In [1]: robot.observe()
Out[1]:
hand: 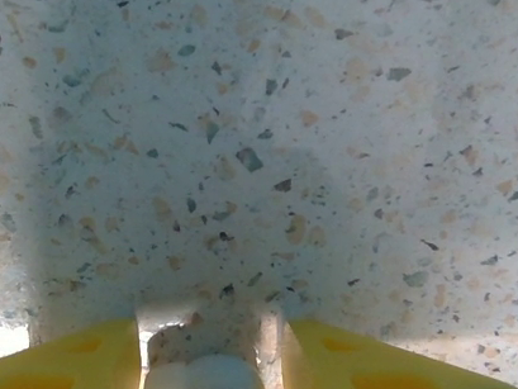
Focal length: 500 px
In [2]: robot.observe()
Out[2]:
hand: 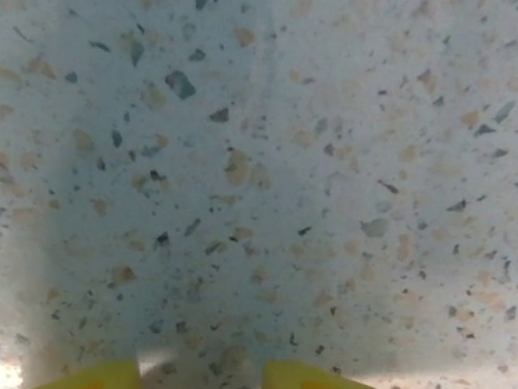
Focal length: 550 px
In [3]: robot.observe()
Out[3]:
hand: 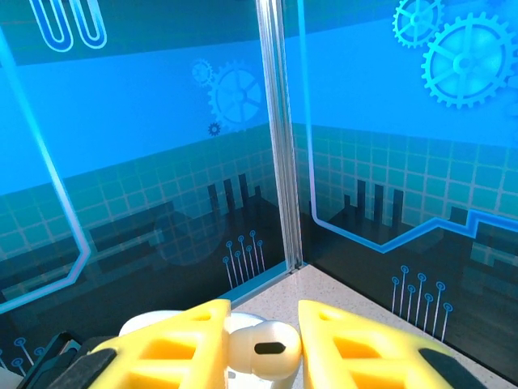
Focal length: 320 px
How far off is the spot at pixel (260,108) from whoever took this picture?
773 mm.
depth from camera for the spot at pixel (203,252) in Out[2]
90 mm.
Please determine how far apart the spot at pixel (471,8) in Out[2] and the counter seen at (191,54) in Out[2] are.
44 mm.
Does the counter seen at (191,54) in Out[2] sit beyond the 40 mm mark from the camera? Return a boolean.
True
